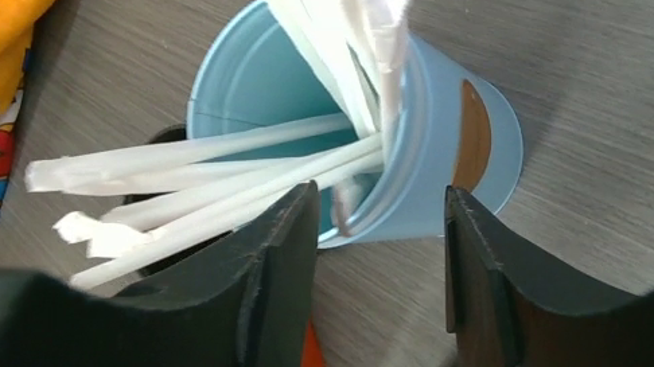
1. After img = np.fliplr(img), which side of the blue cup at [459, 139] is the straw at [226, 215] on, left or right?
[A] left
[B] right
B
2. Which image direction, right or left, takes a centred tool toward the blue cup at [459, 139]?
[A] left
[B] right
B
